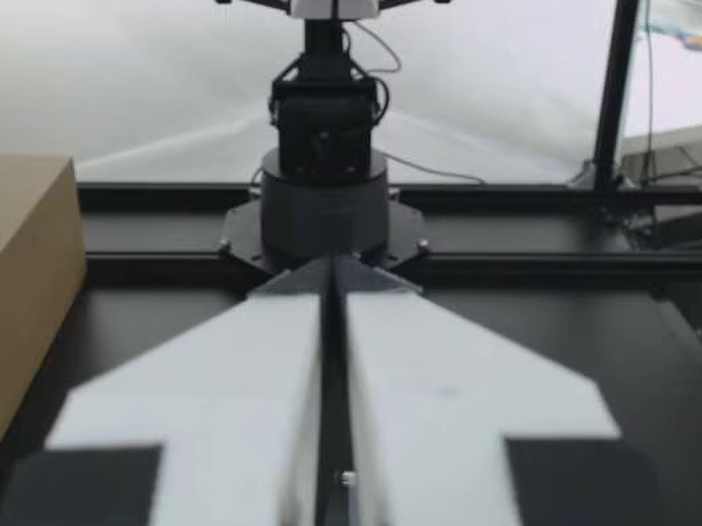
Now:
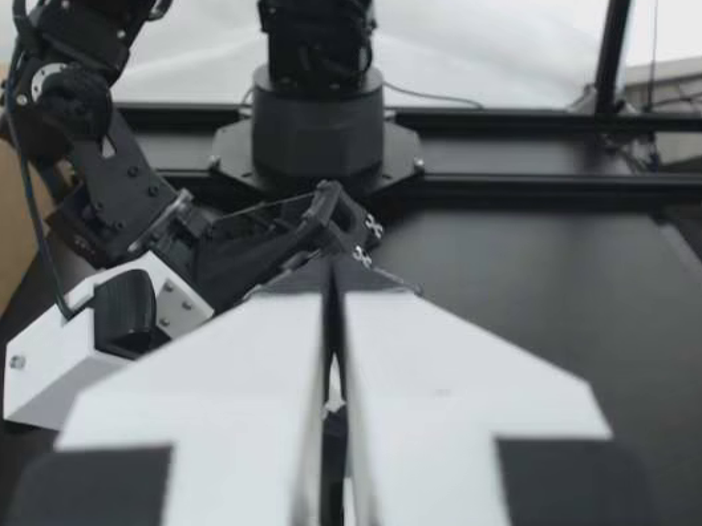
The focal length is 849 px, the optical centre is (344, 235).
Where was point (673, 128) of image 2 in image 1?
[672, 201]
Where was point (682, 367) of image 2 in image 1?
[682, 451]
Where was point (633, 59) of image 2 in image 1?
[631, 129]
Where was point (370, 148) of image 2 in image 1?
[376, 230]
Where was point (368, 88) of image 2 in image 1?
[373, 173]
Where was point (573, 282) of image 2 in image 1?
[575, 363]
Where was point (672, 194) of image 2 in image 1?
[670, 271]
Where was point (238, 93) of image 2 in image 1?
[247, 172]
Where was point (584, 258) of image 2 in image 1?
[585, 338]
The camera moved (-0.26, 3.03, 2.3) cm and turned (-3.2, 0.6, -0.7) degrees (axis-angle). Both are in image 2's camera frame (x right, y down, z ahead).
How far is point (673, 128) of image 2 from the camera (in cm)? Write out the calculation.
In image 1: (672, 201)
Lens distortion: small
Corrected for the turn = (672, 201) rotated by (3.2, -0.6, 0.7) degrees = (664, 158)
Shift in y = 158 - 128 = 30 px
Pixels from centre = 158 - 235 = -77 px
Depth = (focal length × move down - pixels from centre × move ahead) / shift = (849 × 3.03 - (-77) × 2.3) / 30 = (2572.47 - (-177.1)) / 30 = 2749.57 / 30 = 91.7 cm
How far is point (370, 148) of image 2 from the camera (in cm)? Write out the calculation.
In image 1: (376, 230)
Lens distortion: small
Corrected for the turn = (376, 230) rotated by (3.2, -0.6, 0.7) degrees = (367, 183)
Shift in y = 183 - 148 = 35 px
Pixels from centre = 183 - 235 = -52 px
Depth = (focal length × move down - pixels from centre × move ahead) / shift = (849 × 3.03 - (-52) × 2.3) / 35 = (2572.47 - (-119.6)) / 35 = 2692.07 / 35 = 76.9 cm
